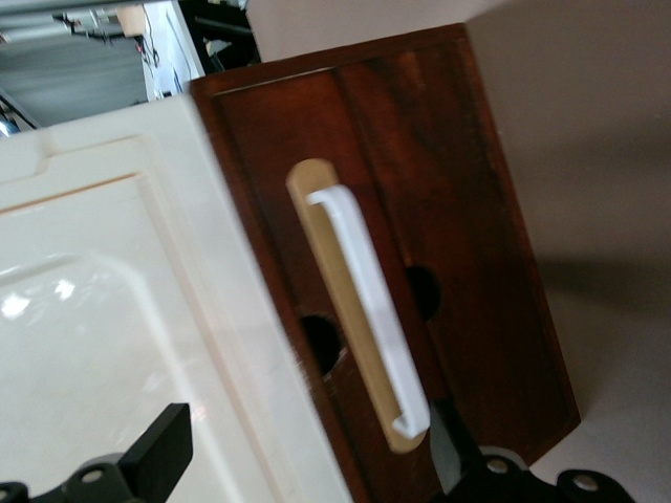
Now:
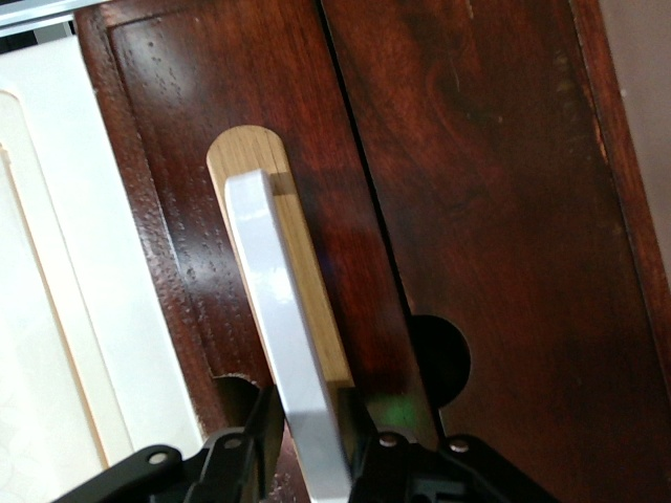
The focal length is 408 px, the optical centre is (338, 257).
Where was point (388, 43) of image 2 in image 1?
[382, 107]
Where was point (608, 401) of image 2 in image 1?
[509, 304]
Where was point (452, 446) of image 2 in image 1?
on the gripper
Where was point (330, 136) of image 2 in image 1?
[356, 162]
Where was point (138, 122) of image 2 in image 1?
[239, 156]
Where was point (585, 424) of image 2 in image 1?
[499, 319]
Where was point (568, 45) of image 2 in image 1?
[471, 109]
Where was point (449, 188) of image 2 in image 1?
[421, 190]
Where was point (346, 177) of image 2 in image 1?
[366, 187]
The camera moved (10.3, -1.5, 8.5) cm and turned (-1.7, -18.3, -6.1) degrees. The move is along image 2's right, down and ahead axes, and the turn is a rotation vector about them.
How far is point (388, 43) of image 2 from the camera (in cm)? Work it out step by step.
Same point in image 1: (382, 107)
Lens distortion: small
Corrected for the turn = (382, 107) rotated by (1.7, 18.3, 6.1) degrees = (544, 91)
Disparity in x = 544 − 388 = 156 px
Pixels from centre = 544 − 338 = 206 px
Depth = (focal length × move right − pixels from centre × move ahead) / disparity = (408 × 10.3 − 206 × 8.5) / 156 = (4202.4 − 1751) / 156 = 2451.4 / 156 = 15.7 cm
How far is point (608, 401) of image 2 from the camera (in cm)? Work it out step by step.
Same point in image 1: (509, 304)
Lens distortion: small
Corrected for the turn = (509, 304) rotated by (1.7, 18.3, 6.1) degrees = (684, 330)
Disparity in x = 684 − 608 = 76 px
Pixels from centre = 684 − 338 = 346 px
Depth = (focal length × move right − pixels from centre × move ahead) / disparity = (408 × 10.3 − 346 × 8.5) / 76 = (4202.4 − 2941) / 76 = 1261.4 / 76 = 16.6 cm
